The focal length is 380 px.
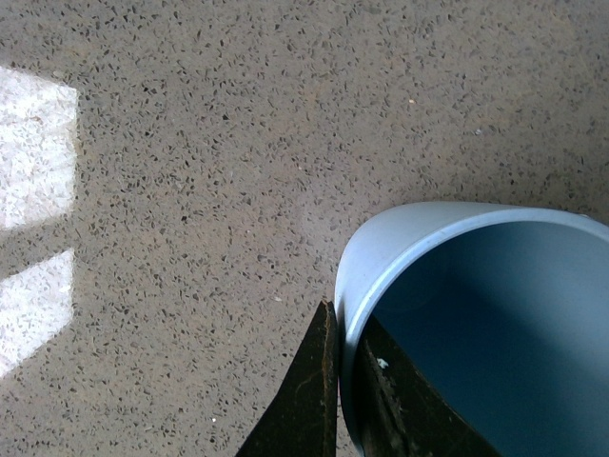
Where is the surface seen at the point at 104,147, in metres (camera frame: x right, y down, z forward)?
(-0.090, -0.039, 0.170)

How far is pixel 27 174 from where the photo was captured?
17.0 centimetres

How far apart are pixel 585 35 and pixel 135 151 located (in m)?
0.216

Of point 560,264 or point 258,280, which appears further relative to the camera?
point 258,280

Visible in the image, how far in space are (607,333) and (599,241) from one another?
0.035 metres

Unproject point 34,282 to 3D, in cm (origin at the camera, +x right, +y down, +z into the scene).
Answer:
(-12.8, 2.3, 17.9)

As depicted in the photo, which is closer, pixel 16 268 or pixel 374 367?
pixel 374 367

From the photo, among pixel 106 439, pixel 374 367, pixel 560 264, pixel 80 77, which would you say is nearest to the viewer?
pixel 374 367

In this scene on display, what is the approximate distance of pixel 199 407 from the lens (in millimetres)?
196

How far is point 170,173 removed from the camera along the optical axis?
0.174 m

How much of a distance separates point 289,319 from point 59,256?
0.114 meters

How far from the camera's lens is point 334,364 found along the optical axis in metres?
0.075

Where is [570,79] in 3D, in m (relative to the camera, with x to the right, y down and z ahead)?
(0.127, -0.074, 0.179)

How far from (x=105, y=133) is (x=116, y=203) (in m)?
0.031

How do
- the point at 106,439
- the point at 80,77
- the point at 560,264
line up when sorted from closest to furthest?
the point at 560,264 < the point at 80,77 < the point at 106,439

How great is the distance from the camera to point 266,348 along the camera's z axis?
19.3 cm

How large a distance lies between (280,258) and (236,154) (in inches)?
2.09

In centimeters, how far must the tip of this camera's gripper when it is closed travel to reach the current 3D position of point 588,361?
7.3

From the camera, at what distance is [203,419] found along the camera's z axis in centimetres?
19.7

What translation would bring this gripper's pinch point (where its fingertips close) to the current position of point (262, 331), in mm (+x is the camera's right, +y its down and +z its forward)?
(-30, 28, 89)

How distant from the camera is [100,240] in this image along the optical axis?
177 mm

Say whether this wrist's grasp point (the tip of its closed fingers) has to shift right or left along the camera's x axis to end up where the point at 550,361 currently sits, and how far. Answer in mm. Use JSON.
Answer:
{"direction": "right", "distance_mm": 68}

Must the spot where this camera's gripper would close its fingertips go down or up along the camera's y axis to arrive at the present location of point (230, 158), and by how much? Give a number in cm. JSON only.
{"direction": "up", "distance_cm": 5.6}

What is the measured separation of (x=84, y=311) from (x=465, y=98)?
20.9 centimetres

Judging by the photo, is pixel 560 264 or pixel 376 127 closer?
pixel 560 264

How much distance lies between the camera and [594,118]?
18.3 cm

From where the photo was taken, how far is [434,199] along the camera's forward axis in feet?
0.606
